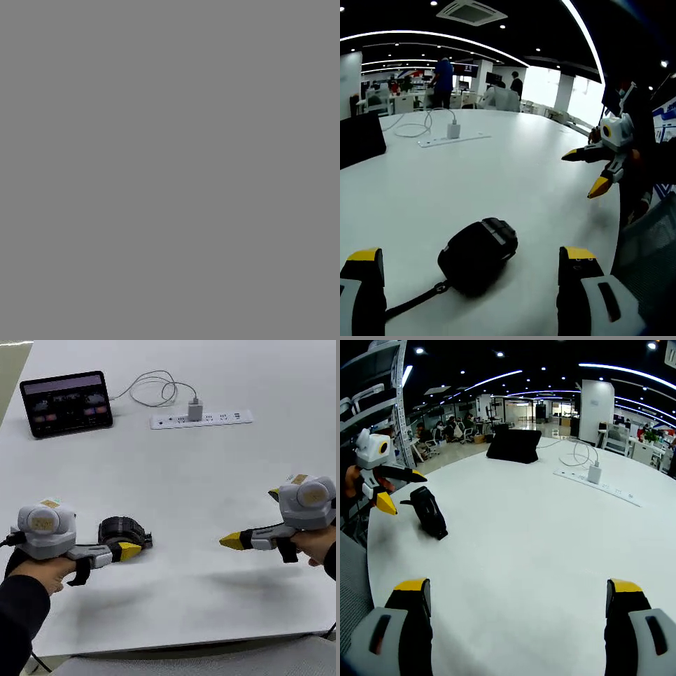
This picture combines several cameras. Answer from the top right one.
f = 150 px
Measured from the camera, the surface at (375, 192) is 20.1 centimeters away.
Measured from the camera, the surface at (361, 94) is 274.1 centimeters away.
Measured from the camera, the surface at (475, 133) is 60.6 centimeters away.
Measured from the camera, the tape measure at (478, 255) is 10.7 centimeters away.
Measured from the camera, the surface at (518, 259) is 18.6 centimeters away.
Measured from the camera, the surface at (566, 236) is 24.8 centimeters away.
